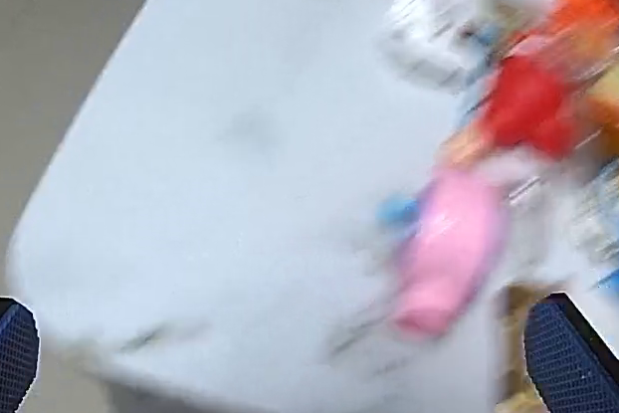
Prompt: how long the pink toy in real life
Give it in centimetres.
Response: about 7.4 centimetres

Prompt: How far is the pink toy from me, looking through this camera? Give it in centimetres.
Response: about 24.3 centimetres

